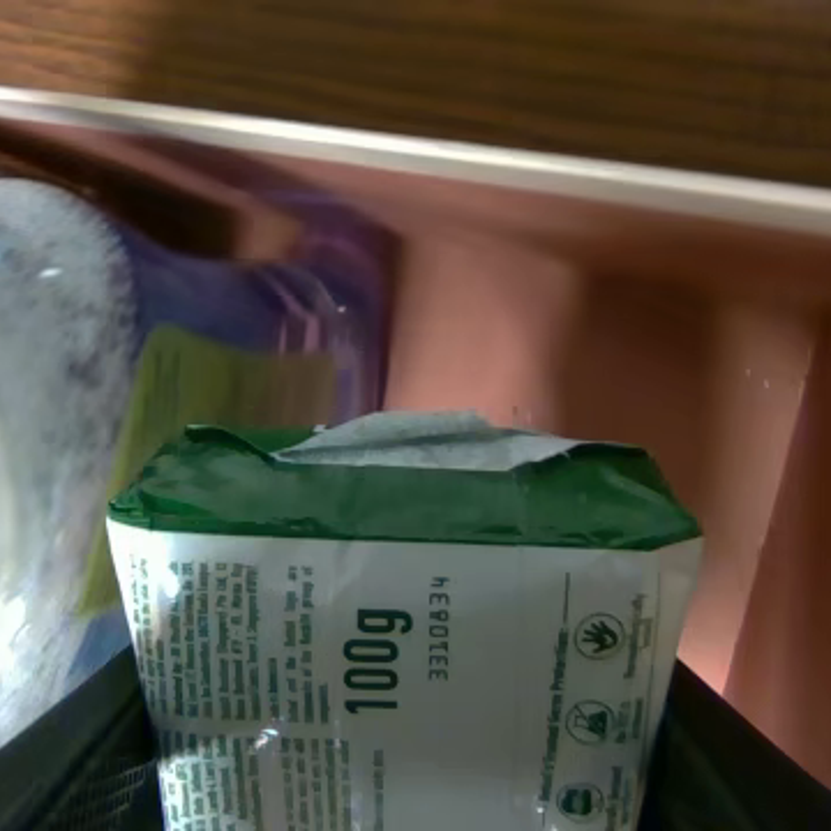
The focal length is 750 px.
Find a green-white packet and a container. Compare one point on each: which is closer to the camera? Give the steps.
Green-white packet: pixel (409, 575), depth: about 6.6 cm
Container: pixel (774, 331), depth: about 15.1 cm
Compare the depths: 6.6 < 15.1
Closer: green-white packet
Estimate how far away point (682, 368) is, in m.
0.16
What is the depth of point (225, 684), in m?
0.07
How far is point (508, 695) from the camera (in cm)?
6.9
